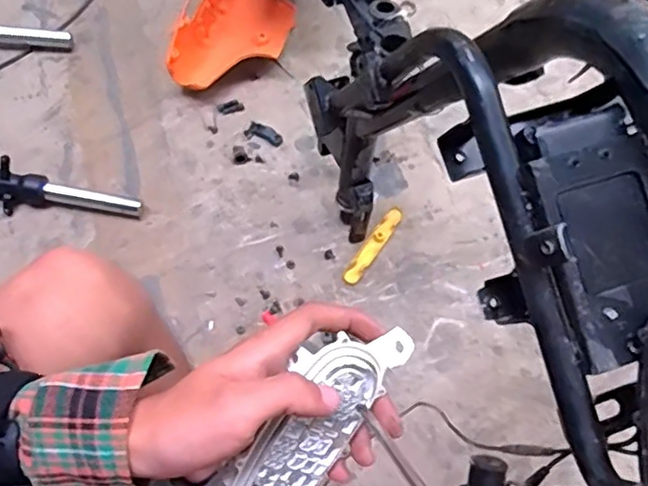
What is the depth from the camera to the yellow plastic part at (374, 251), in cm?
92.5
